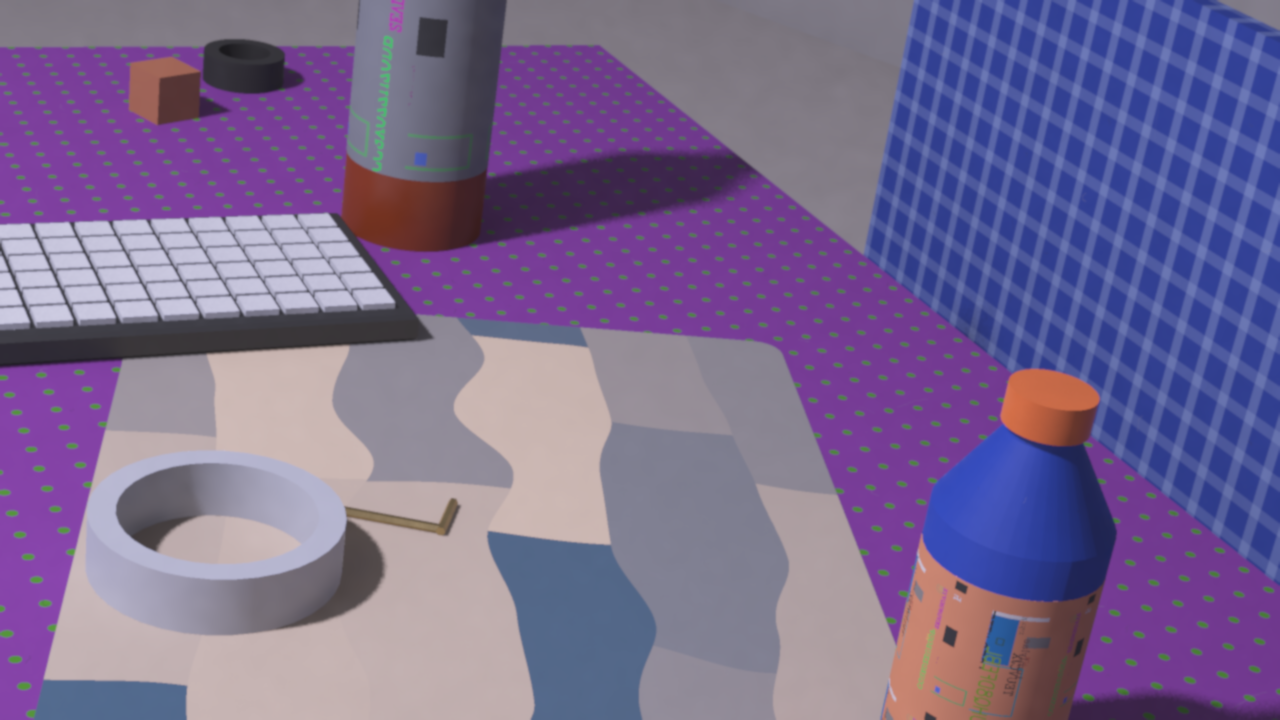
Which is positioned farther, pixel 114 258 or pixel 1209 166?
pixel 1209 166

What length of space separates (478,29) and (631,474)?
276 mm

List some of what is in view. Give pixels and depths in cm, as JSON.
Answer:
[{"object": "hex key", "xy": [405, 521], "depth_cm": 85.7}, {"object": "block", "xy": [164, 90], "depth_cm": 122.7}]

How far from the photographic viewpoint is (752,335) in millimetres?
1080

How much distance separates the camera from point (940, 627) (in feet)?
2.326

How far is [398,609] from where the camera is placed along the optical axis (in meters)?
0.803

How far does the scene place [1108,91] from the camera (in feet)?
4.630

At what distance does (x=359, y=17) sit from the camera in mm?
1089

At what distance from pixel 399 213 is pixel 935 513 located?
47.8cm

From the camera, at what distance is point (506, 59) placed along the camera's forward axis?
1.439 metres

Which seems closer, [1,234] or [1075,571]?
[1075,571]

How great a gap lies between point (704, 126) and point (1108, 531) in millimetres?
2717

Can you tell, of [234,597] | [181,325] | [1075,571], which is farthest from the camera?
[181,325]

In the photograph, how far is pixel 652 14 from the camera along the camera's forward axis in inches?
154.51

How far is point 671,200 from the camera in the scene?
1.239 meters

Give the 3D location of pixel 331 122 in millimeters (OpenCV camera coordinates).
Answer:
(-187, -144, 1279)

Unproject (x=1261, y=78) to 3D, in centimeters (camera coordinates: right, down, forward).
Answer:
(37.7, -17.1, 128.1)

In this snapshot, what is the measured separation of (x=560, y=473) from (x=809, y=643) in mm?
152
